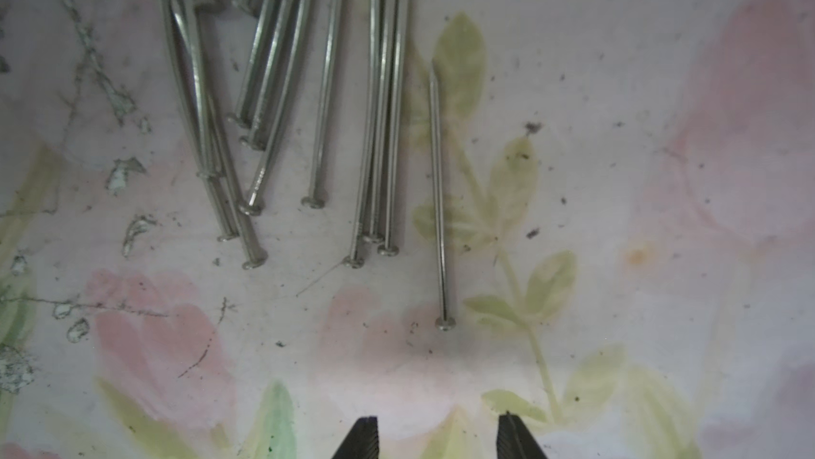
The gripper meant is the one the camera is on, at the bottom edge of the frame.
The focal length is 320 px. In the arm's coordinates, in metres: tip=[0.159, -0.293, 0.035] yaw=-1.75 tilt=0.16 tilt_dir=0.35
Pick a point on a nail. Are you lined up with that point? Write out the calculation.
Nail: pixel (445, 322)
Going straight down, the gripper lands at: (443, 372)
Error right in the image: about 0.001 m
Error up in the image: about 0.022 m
Image right, in the arm's axes = (cos(yaw), sin(yaw)) = (cos(-1.75), sin(-1.75)) = (-0.178, -0.984)
Image up, in the arm's axes = (-sin(yaw), cos(yaw)) = (0.984, -0.178)
Move = error right * image right + error up * image up = 0.001 * (-0.178, -0.984) + 0.022 * (0.984, -0.178) = (0.021, -0.005) m
Target = tip + move = (0.159, -0.293) + (0.021, -0.005) = (0.180, -0.298) m
Length of the move = sqrt(0.021^2 + (-0.005)^2) = 0.022 m
Lined up (within 0.02 m)? 0.022 >= 0.02, so no
